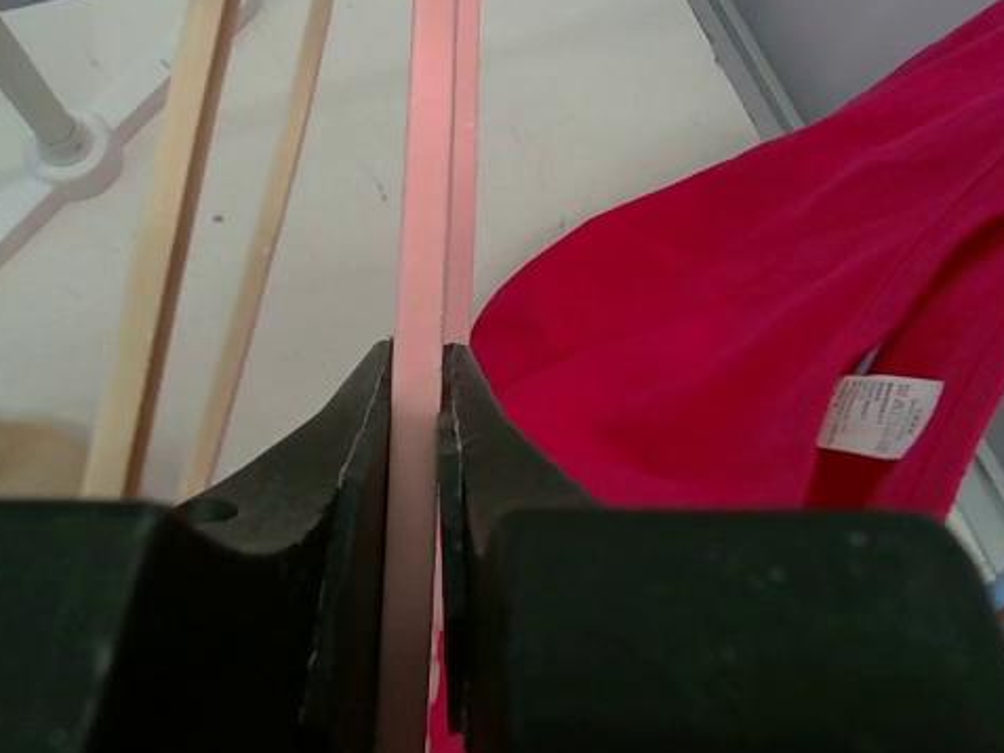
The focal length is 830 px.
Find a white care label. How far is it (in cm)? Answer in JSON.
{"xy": [880, 413], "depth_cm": 23.2}
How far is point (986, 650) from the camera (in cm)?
3.1
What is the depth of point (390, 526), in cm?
10.6
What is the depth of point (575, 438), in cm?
38.3
